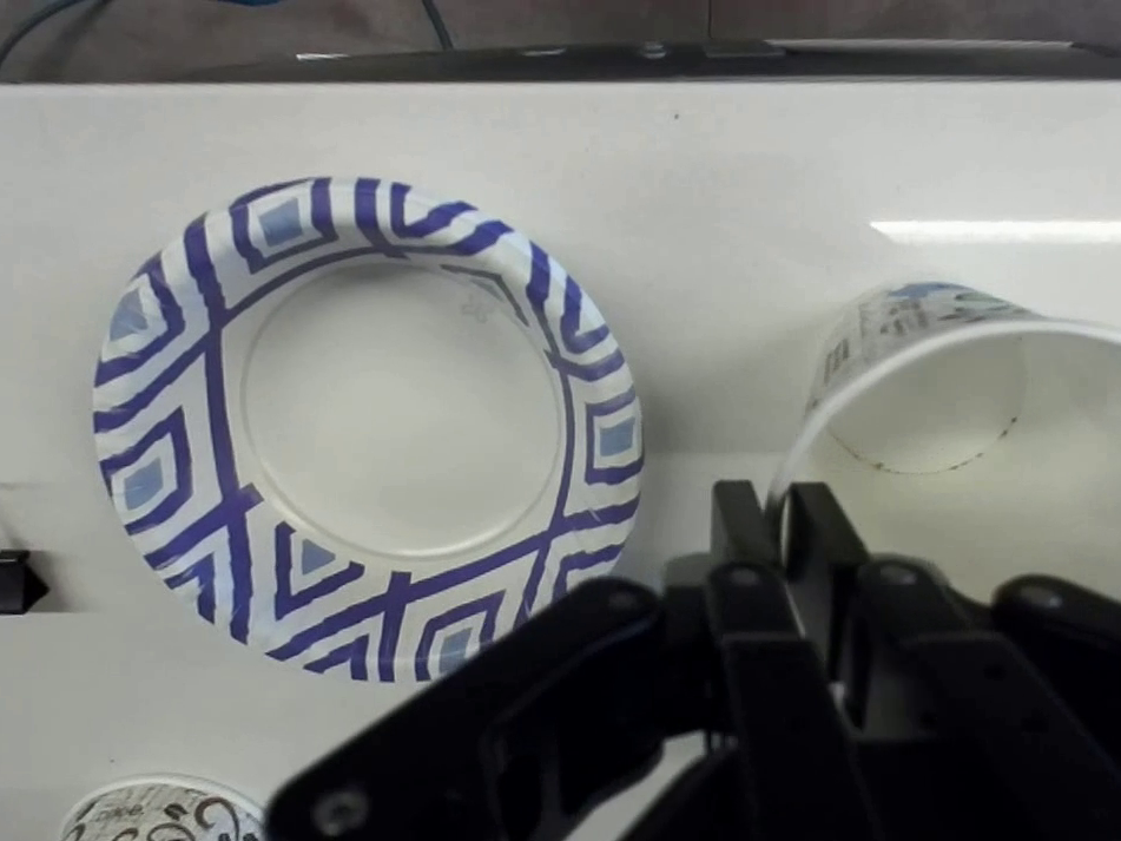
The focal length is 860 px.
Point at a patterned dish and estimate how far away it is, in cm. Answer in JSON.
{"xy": [367, 505], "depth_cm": 28.0}
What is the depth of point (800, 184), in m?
0.25
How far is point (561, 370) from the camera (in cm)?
24.8
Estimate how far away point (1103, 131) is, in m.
0.24
